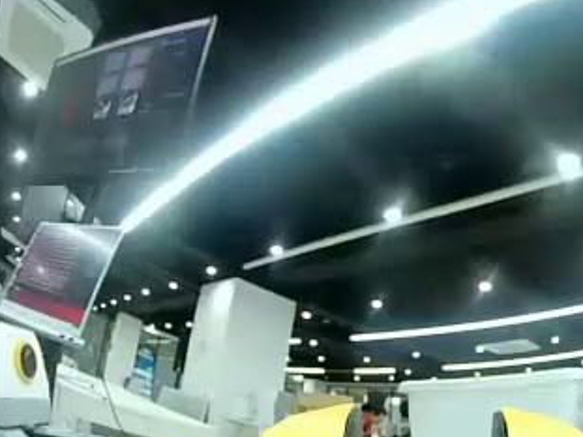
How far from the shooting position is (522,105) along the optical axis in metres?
2.255

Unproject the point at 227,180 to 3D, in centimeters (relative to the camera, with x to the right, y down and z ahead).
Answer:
(-64.3, -35.9, 389.4)

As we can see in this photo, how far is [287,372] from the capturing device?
542.5 centimetres

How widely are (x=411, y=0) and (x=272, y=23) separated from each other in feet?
2.861

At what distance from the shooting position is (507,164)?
271.0cm

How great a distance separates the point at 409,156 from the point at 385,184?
419 millimetres

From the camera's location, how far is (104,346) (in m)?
5.495

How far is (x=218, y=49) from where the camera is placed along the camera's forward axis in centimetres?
257.3

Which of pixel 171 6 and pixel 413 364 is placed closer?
pixel 171 6

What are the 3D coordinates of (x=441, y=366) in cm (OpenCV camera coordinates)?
(205.7, 217.7, 516.1)

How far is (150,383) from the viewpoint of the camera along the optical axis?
5.305 m

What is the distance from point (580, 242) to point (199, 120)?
3762 mm

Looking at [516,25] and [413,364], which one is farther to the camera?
[413,364]

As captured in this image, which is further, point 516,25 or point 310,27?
point 310,27

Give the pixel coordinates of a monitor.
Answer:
[57, 274]

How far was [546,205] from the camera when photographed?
9.729 ft

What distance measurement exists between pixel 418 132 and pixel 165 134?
2370mm

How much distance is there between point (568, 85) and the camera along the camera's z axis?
197.7 centimetres
